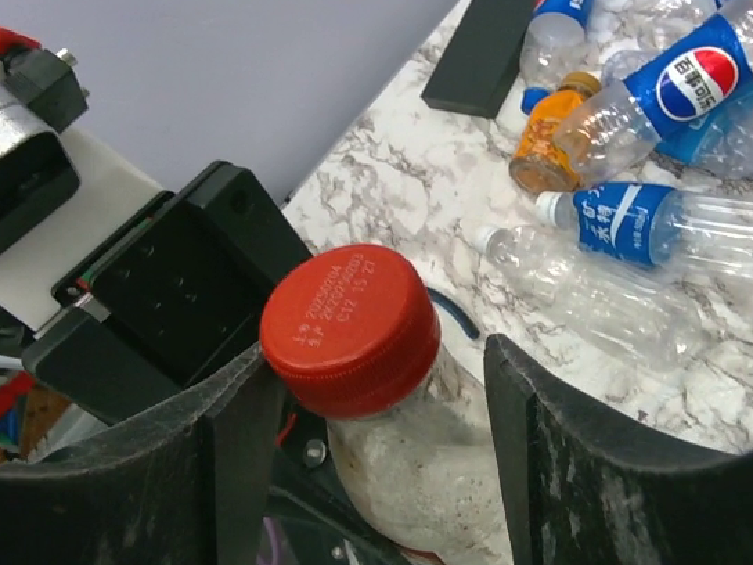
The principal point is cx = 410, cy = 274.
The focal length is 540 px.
Relative to the camera, what is the 3D location of the bottle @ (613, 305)? Give three values in millimetres along the axes x right, y down, z forward. -> (172, 26, 456)
